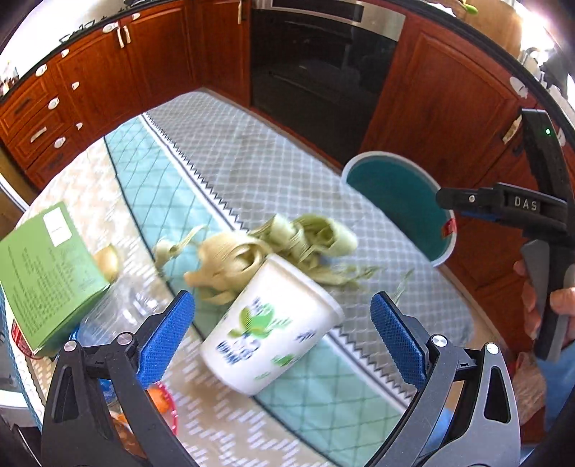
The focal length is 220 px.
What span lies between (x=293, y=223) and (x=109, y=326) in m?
0.20

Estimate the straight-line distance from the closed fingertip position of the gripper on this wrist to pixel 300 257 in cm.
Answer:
4.5

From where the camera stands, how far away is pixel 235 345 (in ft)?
0.38

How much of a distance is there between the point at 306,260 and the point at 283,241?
0.03 meters

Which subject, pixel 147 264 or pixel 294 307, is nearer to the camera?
pixel 294 307

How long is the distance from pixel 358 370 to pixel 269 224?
14.8 cm

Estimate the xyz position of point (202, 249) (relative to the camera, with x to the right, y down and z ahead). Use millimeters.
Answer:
(-57, 11, 153)

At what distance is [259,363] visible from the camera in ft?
0.37

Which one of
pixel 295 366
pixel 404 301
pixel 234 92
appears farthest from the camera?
pixel 234 92

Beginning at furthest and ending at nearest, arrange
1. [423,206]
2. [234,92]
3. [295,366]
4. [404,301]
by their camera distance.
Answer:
[234,92], [423,206], [404,301], [295,366]

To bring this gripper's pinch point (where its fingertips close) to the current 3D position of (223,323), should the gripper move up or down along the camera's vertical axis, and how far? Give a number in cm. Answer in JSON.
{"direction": "down", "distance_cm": 2.1}

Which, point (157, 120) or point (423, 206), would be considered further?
point (423, 206)

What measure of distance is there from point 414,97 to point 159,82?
1.26m

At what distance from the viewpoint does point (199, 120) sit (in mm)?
296

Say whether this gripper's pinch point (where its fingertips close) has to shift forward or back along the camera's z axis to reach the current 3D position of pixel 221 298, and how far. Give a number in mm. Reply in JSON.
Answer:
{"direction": "forward", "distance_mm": 28}

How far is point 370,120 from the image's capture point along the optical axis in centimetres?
57.5

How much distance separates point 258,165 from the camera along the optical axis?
25.3cm

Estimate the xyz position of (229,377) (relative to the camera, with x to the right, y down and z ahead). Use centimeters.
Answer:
(-3.1, 8.5, 10.9)

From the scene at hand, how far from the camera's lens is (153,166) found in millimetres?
247

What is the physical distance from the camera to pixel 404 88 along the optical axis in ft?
1.36

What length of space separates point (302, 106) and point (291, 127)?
0.14 meters

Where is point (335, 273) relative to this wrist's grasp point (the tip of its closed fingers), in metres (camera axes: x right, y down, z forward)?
(0.050, 0.002, 0.065)

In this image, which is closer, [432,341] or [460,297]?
[432,341]

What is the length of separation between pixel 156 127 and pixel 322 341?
14.89 inches

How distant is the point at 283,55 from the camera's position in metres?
0.61

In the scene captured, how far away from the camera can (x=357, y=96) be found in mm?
546

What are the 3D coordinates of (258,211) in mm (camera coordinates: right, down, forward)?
(-23, -22, 224)
